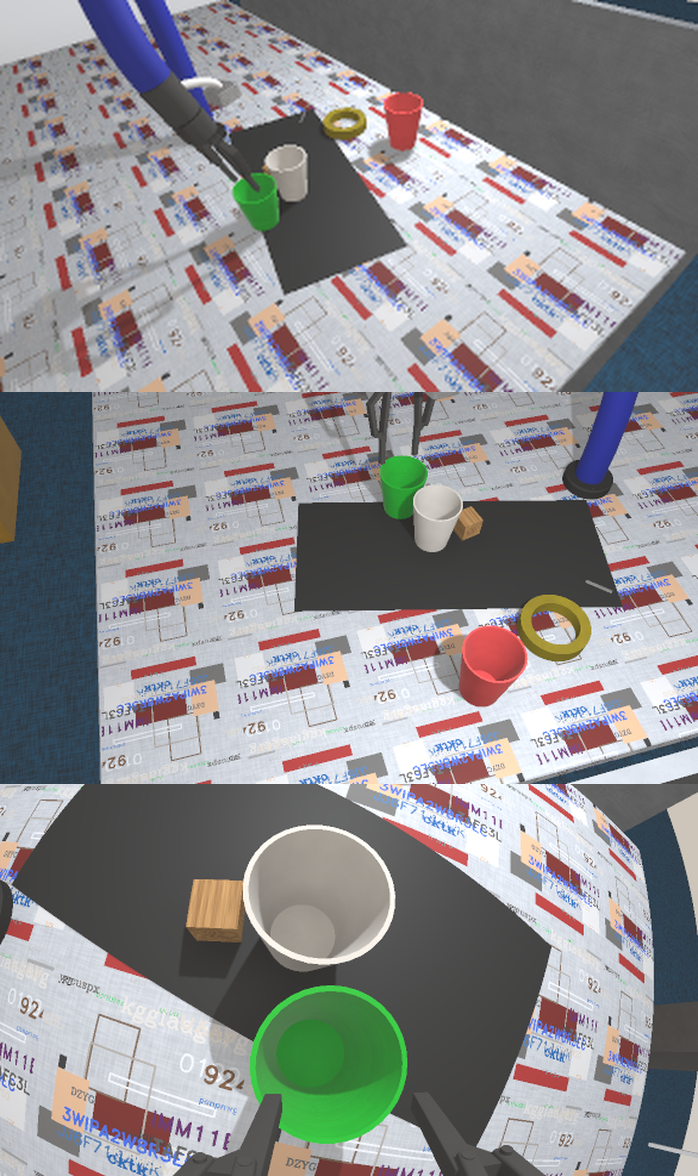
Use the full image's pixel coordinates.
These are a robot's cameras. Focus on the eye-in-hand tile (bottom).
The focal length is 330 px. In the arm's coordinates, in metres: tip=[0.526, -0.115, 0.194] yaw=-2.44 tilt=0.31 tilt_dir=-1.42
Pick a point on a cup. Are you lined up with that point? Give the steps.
Cup: pixel (330, 1063)
Spot straight below the gripper: (315, 1072)
Error right in the image ≈ 0.012 m
Error up in the image ≈ 0.007 m
Image right, in the arm's axes = (cos(yaw), sin(yaw)) = (cos(-2.44), sin(-2.44)) = (-0.764, -0.645)
Image up, in the arm's axes = (-sin(yaw), cos(yaw)) = (0.645, -0.764)
Move = error right * image right + error up * image up = 0.012 * (-0.764, -0.645) + 0.007 * (0.645, -0.764) = (-0.005, -0.013) m
Target = tip + move = (0.526, -0.115) + (-0.005, -0.013) = (0.521, -0.128) m
Distance to move = sqrt((-0.005)^2 + (-0.013)^2) = 0.014 m
Lined up (within 0.02 m)? 0.014 < 0.02, so yes
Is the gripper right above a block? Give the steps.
Block: pixel (216, 910)
Spot straight below the gripper: (315, 1072)
Error right in the image ≈ -0.073 m
Error up in the image ≈ 0.114 m
Image right, in the arm's axes = (cos(yaw), sin(yaw)) = (cos(-2.44), sin(-2.44)) = (-0.764, -0.645)
Image up, in the arm's axes = (-sin(yaw), cos(yaw)) = (0.645, -0.764)
Move = error right * image right + error up * image up = -0.073 * (-0.764, -0.645) + 0.114 * (0.645, -0.764) = (0.129, -0.040) m
Target = tip + move = (0.526, -0.115) + (0.129, -0.040) = (0.655, -0.155) m
Distance to move = sqrt(0.129^2 + (-0.040)^2) = 0.135 m
Lined up (within 0.02 m)? 0.135 >= 0.02, so no
